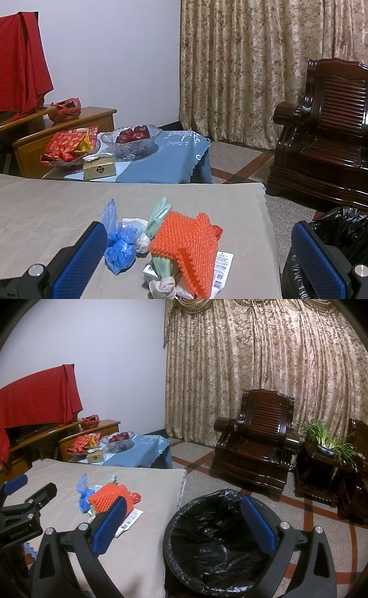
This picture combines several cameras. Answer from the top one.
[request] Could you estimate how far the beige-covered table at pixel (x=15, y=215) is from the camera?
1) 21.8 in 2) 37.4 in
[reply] 1
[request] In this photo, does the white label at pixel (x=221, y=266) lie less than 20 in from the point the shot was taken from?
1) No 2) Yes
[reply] 2
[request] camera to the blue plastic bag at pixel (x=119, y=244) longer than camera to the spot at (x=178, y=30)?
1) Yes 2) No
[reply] 2
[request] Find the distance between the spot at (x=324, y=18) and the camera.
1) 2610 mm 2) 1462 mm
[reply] 2
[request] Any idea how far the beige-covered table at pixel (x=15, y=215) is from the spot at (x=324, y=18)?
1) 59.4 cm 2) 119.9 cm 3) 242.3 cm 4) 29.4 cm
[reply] 3
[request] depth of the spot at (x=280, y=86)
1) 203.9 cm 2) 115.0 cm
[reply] 1
